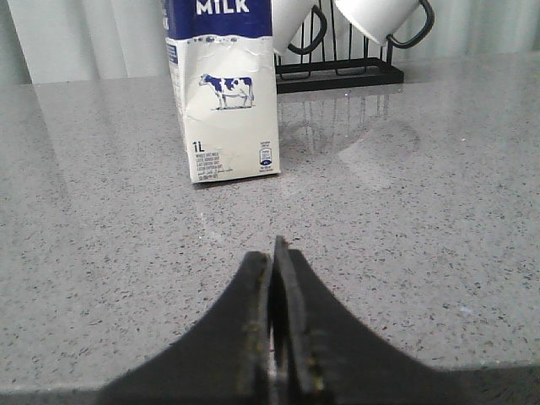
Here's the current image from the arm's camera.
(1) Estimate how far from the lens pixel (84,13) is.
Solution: 0.713 meters
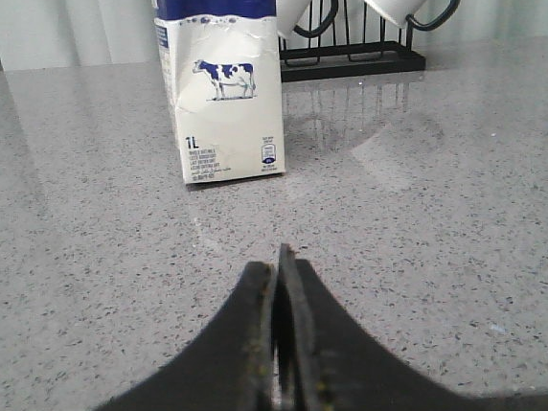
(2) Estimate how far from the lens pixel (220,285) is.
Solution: 0.238 meters
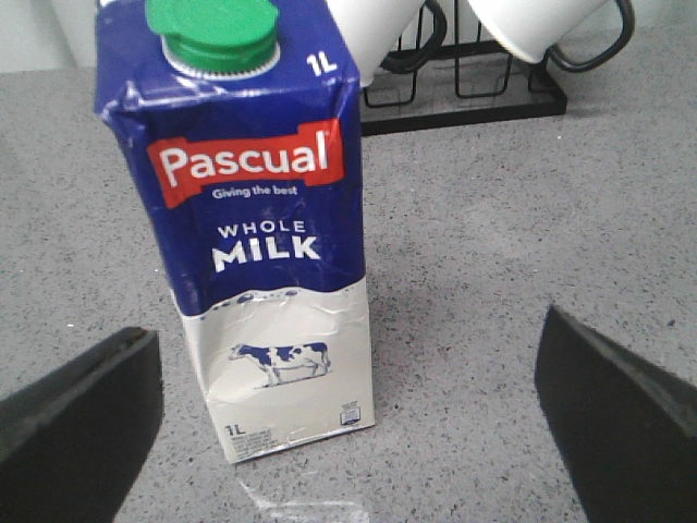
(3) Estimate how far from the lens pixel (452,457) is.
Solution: 0.261 meters
